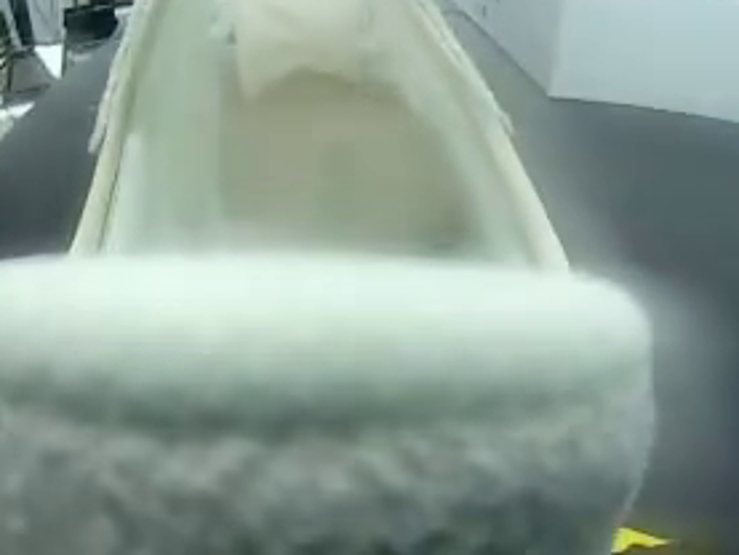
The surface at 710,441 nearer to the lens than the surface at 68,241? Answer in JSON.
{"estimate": true}
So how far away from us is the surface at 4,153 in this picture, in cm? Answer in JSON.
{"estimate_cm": 29.4}
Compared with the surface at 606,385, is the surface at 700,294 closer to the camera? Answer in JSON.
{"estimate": false}
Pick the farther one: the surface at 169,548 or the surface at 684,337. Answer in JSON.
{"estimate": "surface at 684,337"}
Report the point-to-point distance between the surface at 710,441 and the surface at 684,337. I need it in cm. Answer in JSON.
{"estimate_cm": 4.6}
